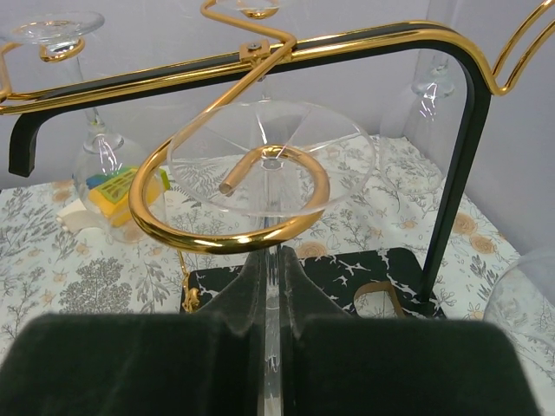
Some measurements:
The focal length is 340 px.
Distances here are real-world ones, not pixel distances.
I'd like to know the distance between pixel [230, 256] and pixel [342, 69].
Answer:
0.357 m
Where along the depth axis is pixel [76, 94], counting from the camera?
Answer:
0.165 m
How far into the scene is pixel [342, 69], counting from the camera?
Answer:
0.557 m
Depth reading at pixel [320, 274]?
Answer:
0.374 m
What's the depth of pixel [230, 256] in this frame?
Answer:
0.425 m
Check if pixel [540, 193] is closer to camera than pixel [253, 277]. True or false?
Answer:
False
